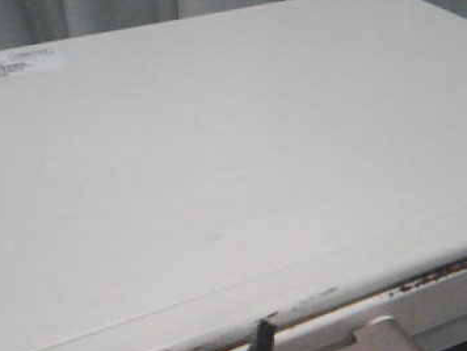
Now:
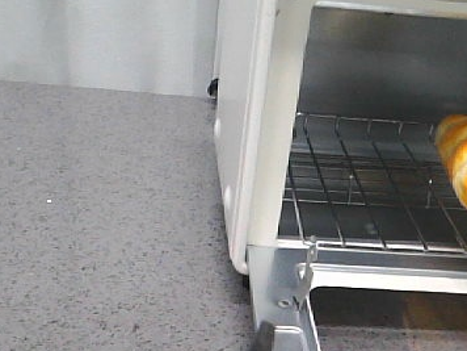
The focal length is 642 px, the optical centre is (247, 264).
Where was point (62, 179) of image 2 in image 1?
out of view
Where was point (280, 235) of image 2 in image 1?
out of view
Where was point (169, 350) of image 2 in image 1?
out of view
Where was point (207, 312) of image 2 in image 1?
out of view
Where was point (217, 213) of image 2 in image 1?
out of view
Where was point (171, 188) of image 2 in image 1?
out of view
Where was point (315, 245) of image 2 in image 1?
out of view
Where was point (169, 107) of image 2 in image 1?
out of view
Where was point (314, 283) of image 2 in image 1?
out of view
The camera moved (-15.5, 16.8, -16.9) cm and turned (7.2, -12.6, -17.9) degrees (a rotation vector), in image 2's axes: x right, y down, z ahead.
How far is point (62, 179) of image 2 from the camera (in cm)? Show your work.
In image 1: out of view, so can't triangulate
Depth by eye ≈ 52.5 cm
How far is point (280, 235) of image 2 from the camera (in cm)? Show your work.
In image 1: out of view, so can't triangulate
Depth by eye ≈ 40.0 cm
